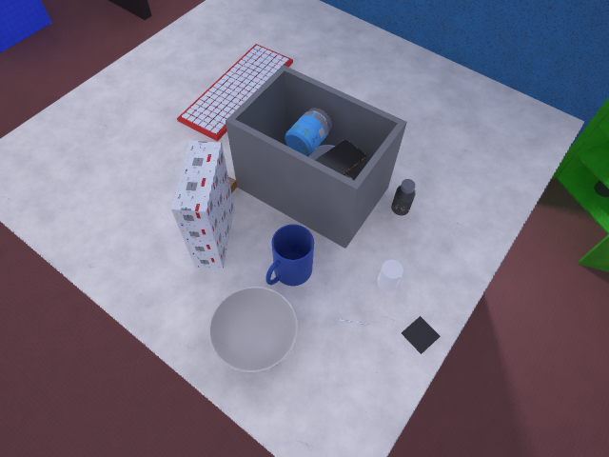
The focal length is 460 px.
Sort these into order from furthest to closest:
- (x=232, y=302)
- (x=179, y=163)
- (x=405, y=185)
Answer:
(x=179, y=163) > (x=405, y=185) > (x=232, y=302)

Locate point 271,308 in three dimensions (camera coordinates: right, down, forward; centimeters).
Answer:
(-6.5, 16.0, 92.0)

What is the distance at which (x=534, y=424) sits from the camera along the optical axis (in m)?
1.69

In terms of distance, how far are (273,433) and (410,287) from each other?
0.40 metres

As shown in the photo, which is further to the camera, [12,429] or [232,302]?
[12,429]

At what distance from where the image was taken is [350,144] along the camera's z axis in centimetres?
101.4

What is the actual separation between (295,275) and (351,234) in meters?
0.16

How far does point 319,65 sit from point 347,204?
2.031ft

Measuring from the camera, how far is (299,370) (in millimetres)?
878

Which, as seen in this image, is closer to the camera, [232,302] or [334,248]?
[232,302]

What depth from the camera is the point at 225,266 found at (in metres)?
0.99

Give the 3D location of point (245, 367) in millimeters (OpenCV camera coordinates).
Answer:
(-108, 257, 857)

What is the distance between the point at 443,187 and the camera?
1.11m

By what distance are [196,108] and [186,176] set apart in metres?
0.44

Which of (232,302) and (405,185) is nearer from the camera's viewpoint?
(232,302)

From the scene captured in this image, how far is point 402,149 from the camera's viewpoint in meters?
1.17

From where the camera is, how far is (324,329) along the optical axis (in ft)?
3.02

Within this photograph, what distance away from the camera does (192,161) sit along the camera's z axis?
0.85m

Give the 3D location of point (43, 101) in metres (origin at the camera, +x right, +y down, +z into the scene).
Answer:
(-1.412, -0.687, 2.500)

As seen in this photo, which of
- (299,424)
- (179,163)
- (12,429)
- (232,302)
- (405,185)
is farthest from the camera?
(12,429)

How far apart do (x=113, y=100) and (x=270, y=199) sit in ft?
1.82

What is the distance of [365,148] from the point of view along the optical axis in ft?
3.37

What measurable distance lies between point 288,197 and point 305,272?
0.560 feet
